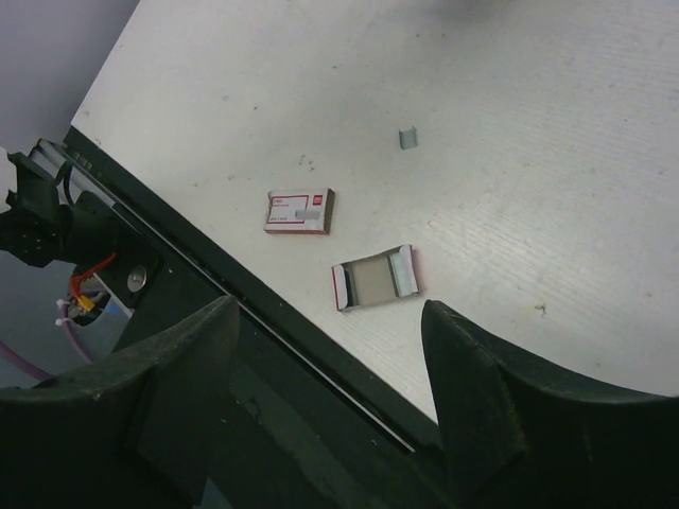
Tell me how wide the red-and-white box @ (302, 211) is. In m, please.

0.04

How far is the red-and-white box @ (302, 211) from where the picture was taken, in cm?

37

